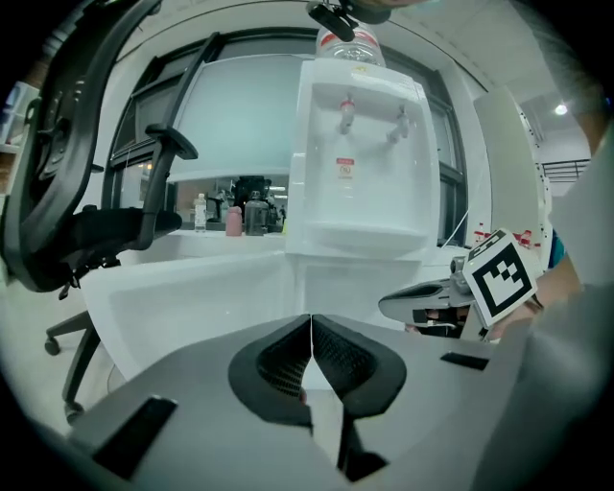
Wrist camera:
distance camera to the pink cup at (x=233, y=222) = 0.607 m
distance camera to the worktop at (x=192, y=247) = 0.516 m
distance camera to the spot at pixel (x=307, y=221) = 0.230 m
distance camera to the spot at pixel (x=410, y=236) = 0.202 m
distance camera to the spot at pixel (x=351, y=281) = 0.290 m
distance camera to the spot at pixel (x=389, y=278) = 0.289 m
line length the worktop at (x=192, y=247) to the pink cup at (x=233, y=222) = 0.210 m
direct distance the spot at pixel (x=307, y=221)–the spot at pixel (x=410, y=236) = 0.167 m
